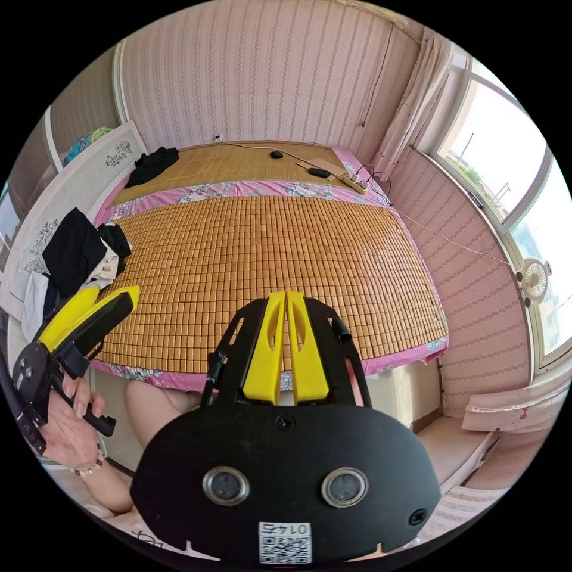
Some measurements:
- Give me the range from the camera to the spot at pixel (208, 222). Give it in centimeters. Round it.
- The camera is 77cm from the spot at pixel (208, 222).
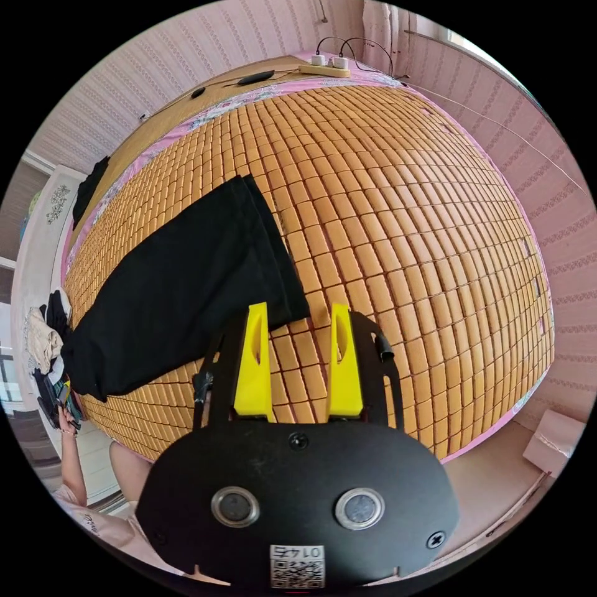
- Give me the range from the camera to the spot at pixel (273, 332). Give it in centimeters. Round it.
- The camera is 22cm from the spot at pixel (273, 332).
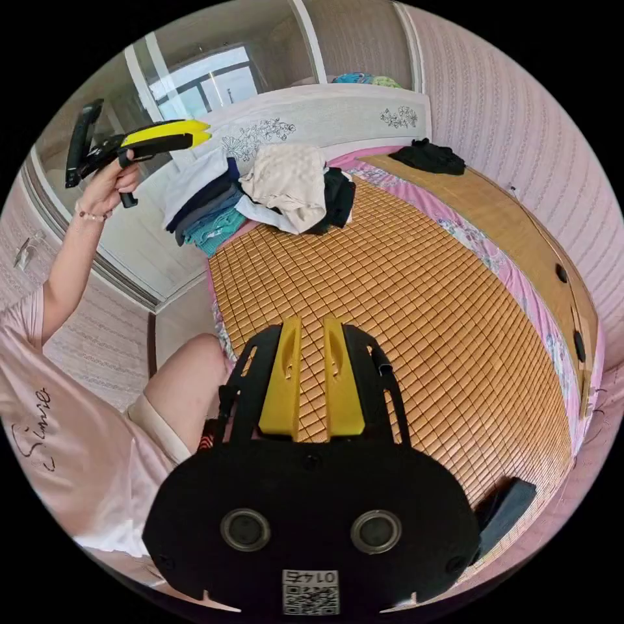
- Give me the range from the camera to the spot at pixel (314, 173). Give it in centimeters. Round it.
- The camera is 47cm from the spot at pixel (314, 173).
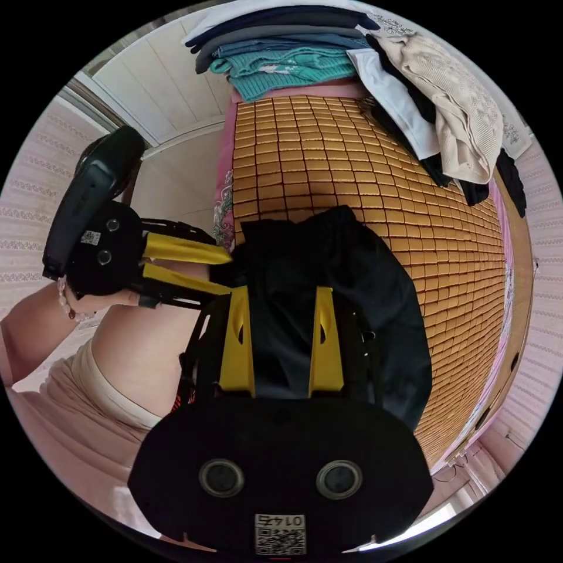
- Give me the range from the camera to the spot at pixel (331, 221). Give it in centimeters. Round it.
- The camera is 26cm from the spot at pixel (331, 221).
